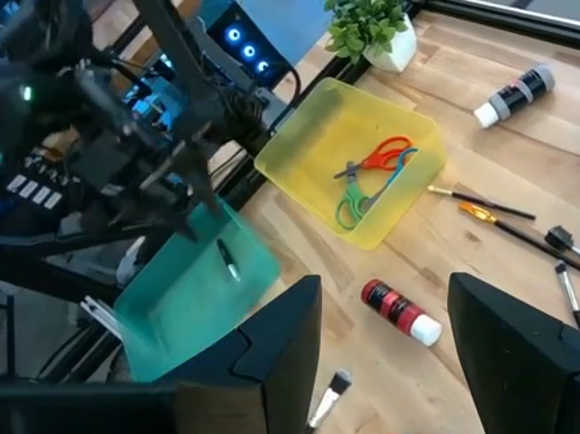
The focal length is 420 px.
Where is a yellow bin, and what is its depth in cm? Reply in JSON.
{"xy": [344, 120], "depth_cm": 69.7}
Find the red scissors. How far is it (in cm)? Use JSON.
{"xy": [383, 156], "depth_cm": 61.0}
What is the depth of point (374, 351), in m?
0.483
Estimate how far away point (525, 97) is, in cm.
51.1
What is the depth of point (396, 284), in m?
0.510
